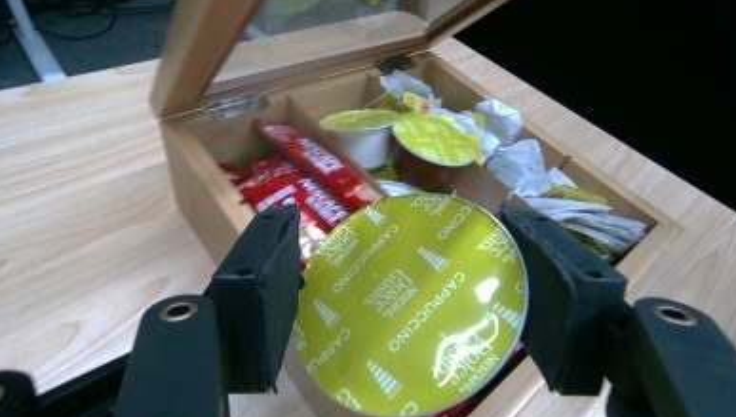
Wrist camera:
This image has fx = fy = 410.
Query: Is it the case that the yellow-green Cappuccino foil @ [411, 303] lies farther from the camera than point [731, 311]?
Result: No.
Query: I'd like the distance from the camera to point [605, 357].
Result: 0.063m.
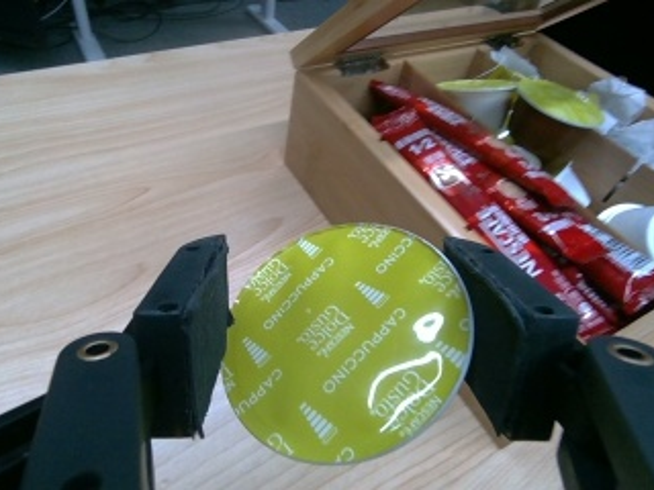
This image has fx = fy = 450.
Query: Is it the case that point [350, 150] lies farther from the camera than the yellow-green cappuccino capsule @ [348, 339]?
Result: Yes.
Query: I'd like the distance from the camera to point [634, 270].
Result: 0.208m.
